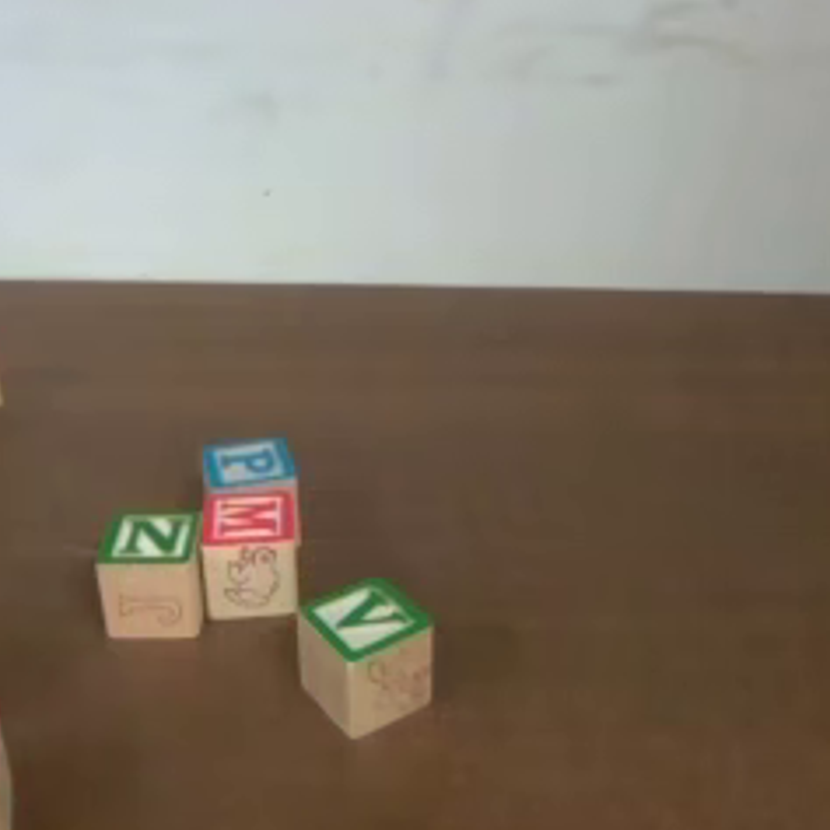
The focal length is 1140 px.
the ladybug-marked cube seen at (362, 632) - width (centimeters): 4.4
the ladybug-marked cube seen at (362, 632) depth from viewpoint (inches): 13.0
